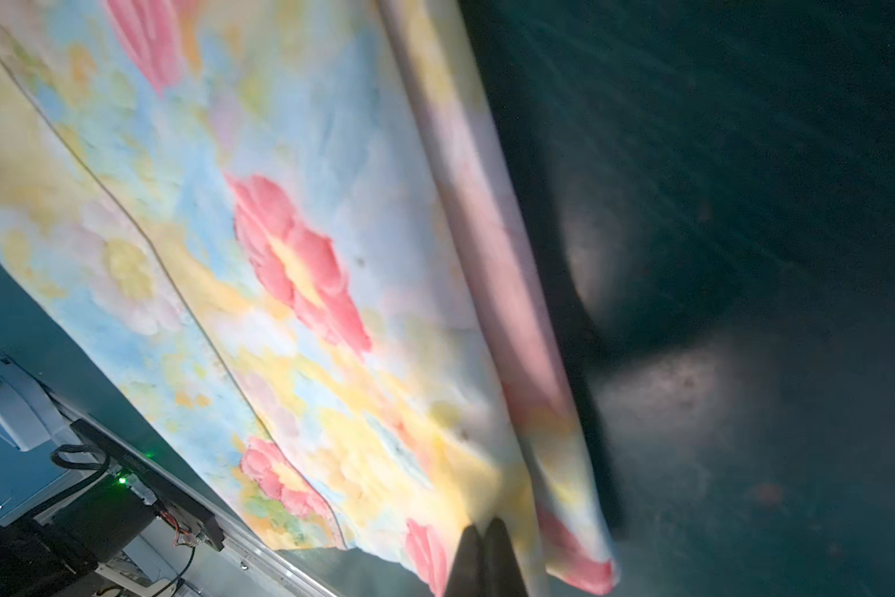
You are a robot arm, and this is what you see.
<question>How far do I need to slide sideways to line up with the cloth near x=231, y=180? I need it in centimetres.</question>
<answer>left 5.5 centimetres</answer>
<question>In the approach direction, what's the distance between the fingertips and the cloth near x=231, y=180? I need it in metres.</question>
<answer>0.033 metres</answer>
